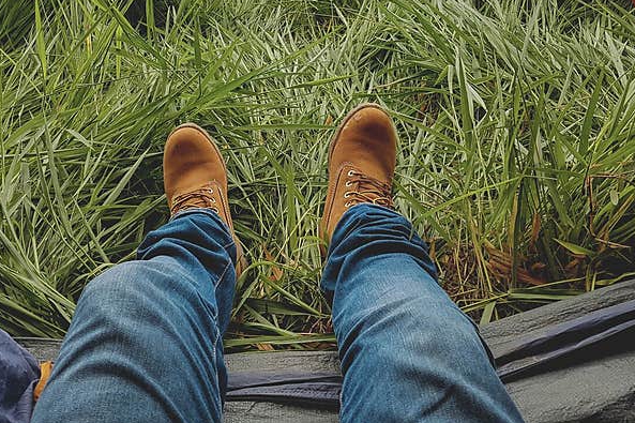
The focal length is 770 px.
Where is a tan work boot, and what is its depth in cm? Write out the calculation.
Location: (197, 178)
Edge pixels: (175, 129), (241, 273)
Apparent size = √((241 - 175)² + (273 - 129)²) = 158 px
Real size ≈ 25.8 cm
Distance from the camera = focal length · real size / apparent size = 770 · 25.8 / 158 = 125.7 cm
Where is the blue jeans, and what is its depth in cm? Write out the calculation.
Location: (180, 363)
Edge pixels: (56, 363), (493, 367)
Apparent size = √((493 - 56)² + (367 - 363)²) = 437 px
Real size ≈ 44.3 cm
Distance from the camera = focal length · real size / apparent size = 770 · 44.3 / 437 = 78.1 cm
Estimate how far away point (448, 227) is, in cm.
114.9
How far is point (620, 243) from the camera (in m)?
1.039
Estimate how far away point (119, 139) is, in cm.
130.0
